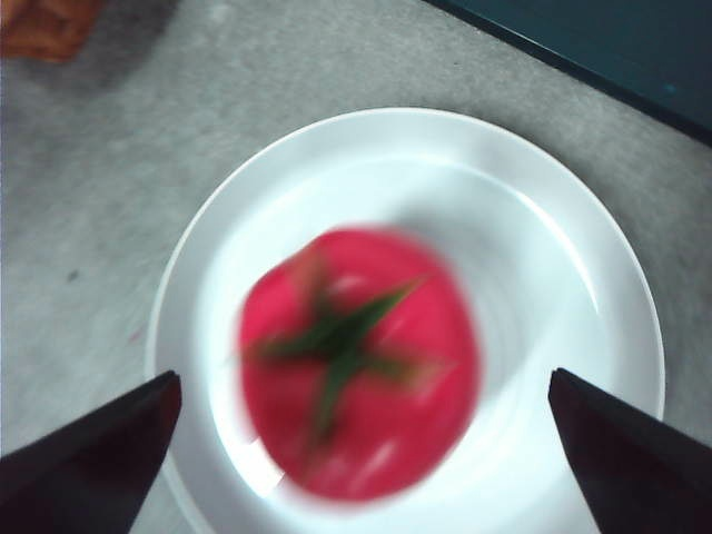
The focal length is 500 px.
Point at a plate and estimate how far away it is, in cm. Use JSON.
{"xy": [547, 272], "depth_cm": 18.5}
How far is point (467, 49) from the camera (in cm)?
20.2
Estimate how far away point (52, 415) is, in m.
0.227
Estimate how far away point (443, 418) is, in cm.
14.2
